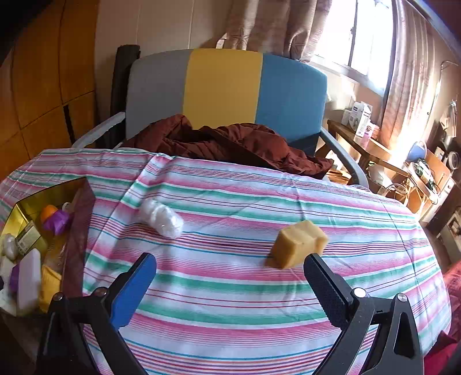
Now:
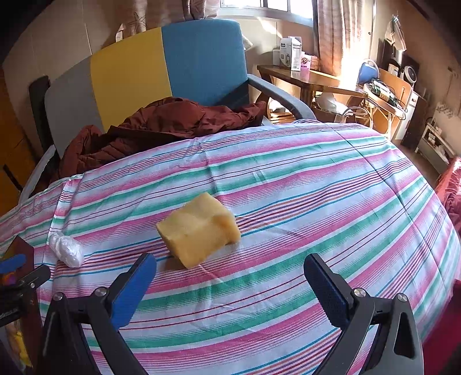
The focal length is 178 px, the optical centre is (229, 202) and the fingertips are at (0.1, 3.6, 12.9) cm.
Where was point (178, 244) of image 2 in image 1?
[297, 248]
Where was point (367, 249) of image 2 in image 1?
[387, 290]
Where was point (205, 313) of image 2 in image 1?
[290, 303]
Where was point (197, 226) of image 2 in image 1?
[310, 241]
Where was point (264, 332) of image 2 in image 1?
[324, 323]
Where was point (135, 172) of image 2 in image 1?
[237, 180]
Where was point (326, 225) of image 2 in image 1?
[366, 267]
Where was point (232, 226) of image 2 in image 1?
[321, 249]
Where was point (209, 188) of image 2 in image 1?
[299, 217]
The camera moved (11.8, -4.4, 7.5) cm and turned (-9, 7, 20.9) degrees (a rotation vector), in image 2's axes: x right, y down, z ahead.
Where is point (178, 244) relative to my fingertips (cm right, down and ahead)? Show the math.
In image 1: (297, 248)
Lens distortion: too large to triangulate
Estimated depth ≈ 15.5 cm
Right of the camera ≈ -4.7 cm
Down from the camera ≈ 3.9 cm
From the fingertips = (right, down, depth) - fingertips = (-4.7, 3.9, 15.5) - (0.1, 3.6, 12.9) = (-4.8, 0.3, 2.6) cm
Between the fingers? no
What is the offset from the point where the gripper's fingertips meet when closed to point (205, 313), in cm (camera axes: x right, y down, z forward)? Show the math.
In image 1: (290, 303)
Lens distortion: too large to triangulate
Estimated depth ≈ 15.5 cm
Right of the camera ≈ -2.4 cm
Down from the camera ≈ 11.4 cm
From the fingertips = (right, down, depth) - fingertips = (-2.4, 11.4, 15.5) - (0.1, 3.6, 12.9) = (-2.5, 7.8, 2.6) cm
Between the fingers? no
